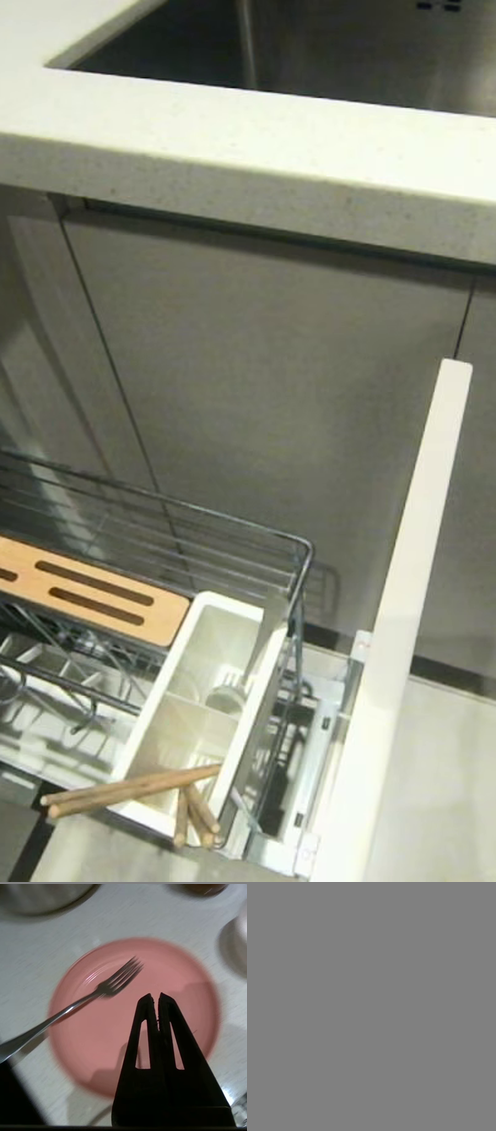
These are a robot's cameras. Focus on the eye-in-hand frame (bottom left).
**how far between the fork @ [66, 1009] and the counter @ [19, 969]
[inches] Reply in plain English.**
Approximately 4.2 in.

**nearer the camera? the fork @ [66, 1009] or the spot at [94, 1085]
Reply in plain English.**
Should be the spot at [94, 1085].

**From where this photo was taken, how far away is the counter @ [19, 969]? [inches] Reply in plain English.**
Roughly 12.6 in.

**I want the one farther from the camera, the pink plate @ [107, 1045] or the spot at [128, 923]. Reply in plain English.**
I'd go with the spot at [128, 923].

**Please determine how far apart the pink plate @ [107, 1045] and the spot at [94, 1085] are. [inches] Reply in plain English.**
My estimate is 1.7 in.

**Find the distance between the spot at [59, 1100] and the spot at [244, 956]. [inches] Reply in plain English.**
About 10.6 in.

